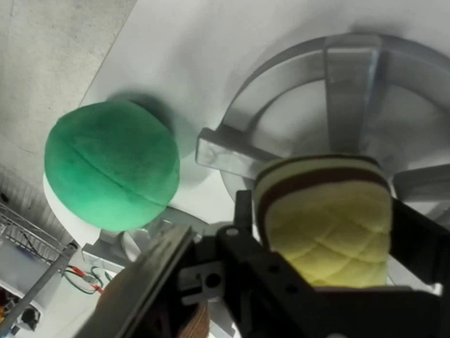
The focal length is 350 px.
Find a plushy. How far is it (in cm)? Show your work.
Position in the image: (332, 226)
Endpoints: (255, 221), (392, 221)
Size in the image = 392 - 255 = 137 px
True size: about 5.2 cm
Depth = focal length * true size / size in the image = 350 * 5.2 / 137 = 13.3 cm
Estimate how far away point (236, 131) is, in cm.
17.3
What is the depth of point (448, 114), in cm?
14.3
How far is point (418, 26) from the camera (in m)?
0.134
